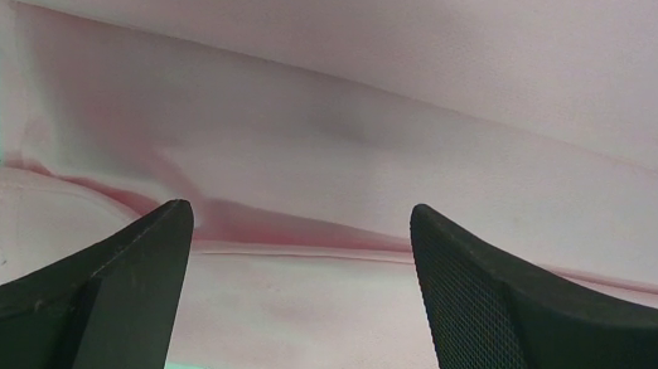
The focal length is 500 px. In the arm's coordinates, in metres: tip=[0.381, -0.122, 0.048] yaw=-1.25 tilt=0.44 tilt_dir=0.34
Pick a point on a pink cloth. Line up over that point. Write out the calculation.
Pink cloth: pixel (306, 43)
Where the gripper would land: (298, 167)
Error right in the image ≈ 0.003 m
Error up in the image ≈ 0.045 m
Image right, in the arm's axes = (cos(yaw), sin(yaw)) = (cos(-1.25), sin(-1.25)) = (0.315, -0.949)
Image up, in the arm's axes = (-sin(yaw), cos(yaw)) = (0.949, 0.315)
Move = error right × image right + error up × image up = 0.003 × (0.315, -0.949) + 0.045 × (0.949, 0.315) = (0.044, 0.011) m
Target = tip + move = (0.381, -0.122) + (0.044, 0.011) = (0.425, -0.111) m
Distance to move = √(0.044² + 0.011²) = 0.045 m
Lined up before moving (within 0.02 m)? 0.045 ≥ 0.02, so no
